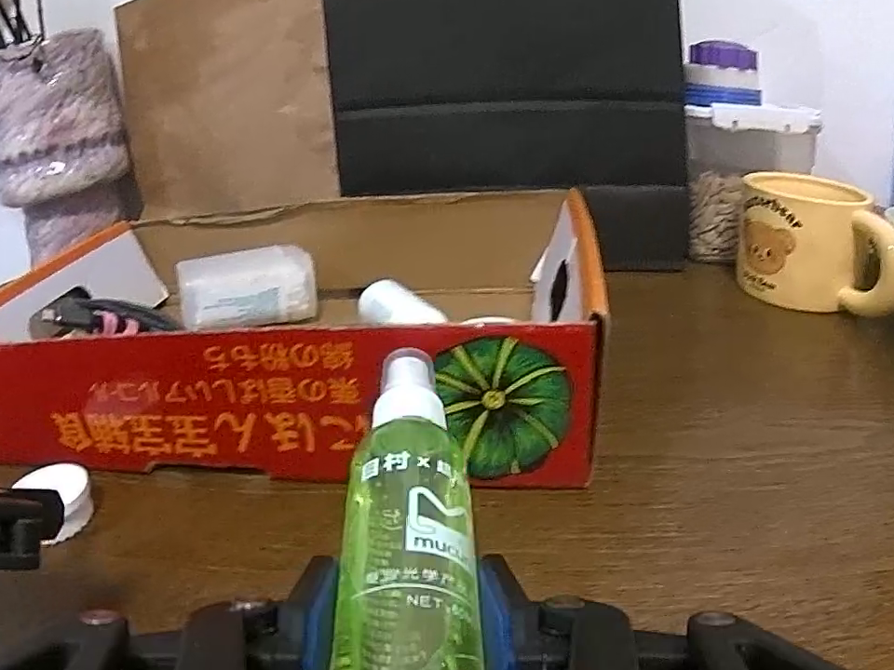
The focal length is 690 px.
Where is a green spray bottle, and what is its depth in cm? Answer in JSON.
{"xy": [408, 637], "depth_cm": 11.5}
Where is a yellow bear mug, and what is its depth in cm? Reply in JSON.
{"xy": [806, 238], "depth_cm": 38.5}
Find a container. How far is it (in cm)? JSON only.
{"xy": [729, 141], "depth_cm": 44.7}
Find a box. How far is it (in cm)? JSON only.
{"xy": [278, 402], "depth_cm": 27.0}
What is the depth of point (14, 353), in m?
0.282
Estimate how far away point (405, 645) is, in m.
0.114
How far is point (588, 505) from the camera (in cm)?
26.2
